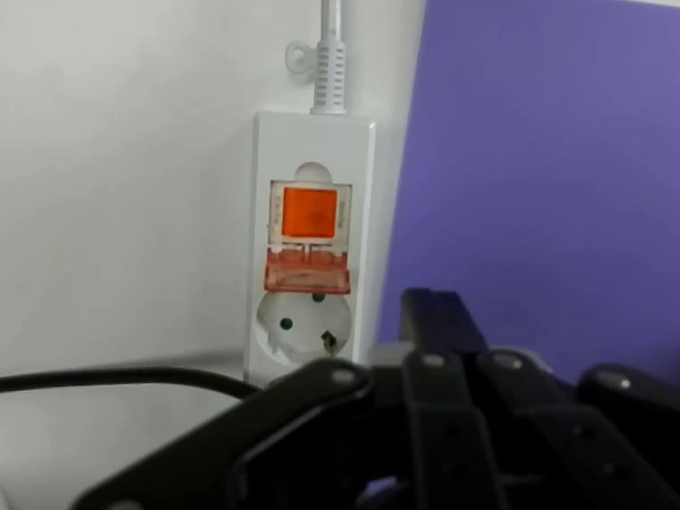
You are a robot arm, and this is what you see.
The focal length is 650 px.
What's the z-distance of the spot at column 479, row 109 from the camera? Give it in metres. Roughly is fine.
approximately 0.29 m

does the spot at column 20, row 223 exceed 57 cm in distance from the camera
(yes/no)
no

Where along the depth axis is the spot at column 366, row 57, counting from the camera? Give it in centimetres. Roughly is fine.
approximately 29 cm

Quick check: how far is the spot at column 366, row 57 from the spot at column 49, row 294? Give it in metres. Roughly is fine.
approximately 0.18 m

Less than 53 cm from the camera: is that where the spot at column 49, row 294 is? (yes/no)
yes

